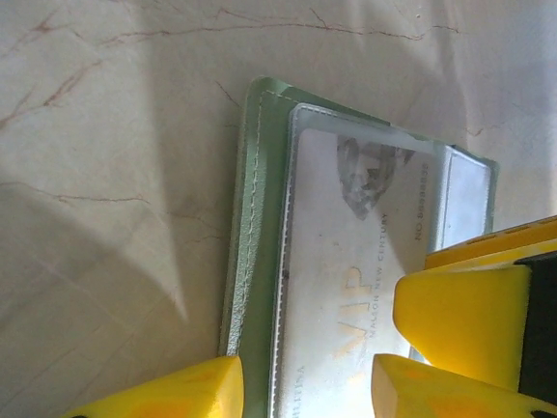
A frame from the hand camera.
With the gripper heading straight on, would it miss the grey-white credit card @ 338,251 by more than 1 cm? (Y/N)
Y

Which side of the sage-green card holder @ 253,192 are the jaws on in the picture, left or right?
Right

